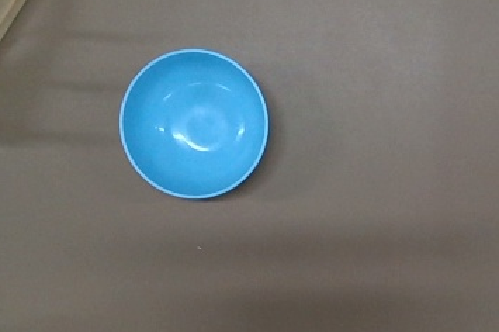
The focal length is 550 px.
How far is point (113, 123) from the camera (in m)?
0.54
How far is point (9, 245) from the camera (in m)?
0.55
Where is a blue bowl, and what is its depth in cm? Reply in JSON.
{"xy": [194, 110], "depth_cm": 53.0}
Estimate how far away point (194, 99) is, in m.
0.53
